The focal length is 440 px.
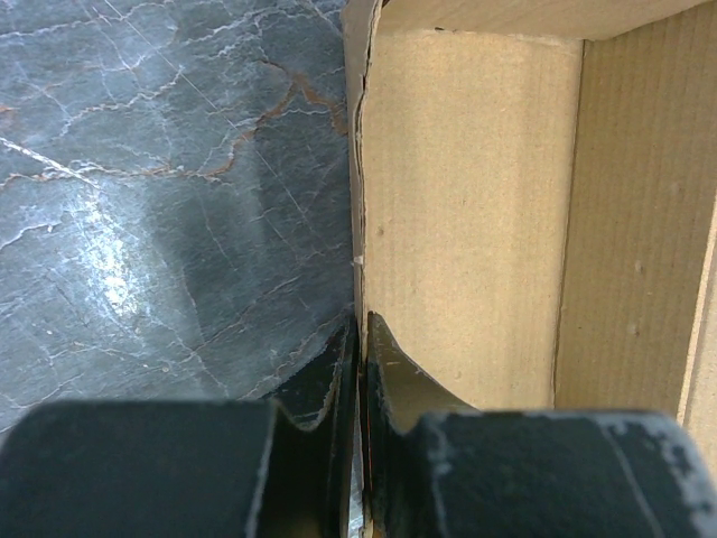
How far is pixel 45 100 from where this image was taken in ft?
0.357

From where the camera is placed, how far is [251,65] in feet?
0.404

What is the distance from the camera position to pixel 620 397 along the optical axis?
0.160 meters

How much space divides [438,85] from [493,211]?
1.87 inches

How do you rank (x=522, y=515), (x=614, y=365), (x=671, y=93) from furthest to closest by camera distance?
1. (x=614, y=365)
2. (x=671, y=93)
3. (x=522, y=515)

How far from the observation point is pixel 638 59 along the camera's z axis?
138mm

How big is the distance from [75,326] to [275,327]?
0.056 metres

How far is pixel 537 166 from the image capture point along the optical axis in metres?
0.160

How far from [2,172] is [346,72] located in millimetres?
94

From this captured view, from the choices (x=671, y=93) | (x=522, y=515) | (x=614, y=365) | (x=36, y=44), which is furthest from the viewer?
(x=614, y=365)

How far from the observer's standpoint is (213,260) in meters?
0.132

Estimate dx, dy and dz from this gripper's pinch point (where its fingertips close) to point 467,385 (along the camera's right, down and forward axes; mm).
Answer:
(43, 26, 25)

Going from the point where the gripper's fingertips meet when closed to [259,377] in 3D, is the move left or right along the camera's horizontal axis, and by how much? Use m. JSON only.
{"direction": "left", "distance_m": 0.033}

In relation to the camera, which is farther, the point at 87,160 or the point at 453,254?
the point at 453,254

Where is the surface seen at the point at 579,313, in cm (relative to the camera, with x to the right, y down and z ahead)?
(8.3, 1.7, 16.9)

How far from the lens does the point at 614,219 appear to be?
0.500 ft

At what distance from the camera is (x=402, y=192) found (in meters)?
0.146

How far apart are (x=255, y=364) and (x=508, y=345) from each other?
9.8cm

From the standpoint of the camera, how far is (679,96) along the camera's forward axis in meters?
0.129

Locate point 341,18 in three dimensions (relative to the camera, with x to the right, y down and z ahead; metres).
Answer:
(-0.007, -0.074, 0.128)

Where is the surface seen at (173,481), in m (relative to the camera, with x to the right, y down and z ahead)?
(-0.013, 0.015, 0.031)

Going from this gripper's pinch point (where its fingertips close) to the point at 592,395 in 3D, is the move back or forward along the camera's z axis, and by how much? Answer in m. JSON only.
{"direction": "forward", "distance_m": 0.021}

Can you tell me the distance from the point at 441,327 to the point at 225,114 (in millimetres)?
102

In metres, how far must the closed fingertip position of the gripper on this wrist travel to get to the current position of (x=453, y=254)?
0.043

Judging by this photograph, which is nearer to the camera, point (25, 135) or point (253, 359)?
point (25, 135)

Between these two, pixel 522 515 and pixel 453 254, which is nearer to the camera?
pixel 522 515

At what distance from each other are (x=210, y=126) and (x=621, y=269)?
14.2cm
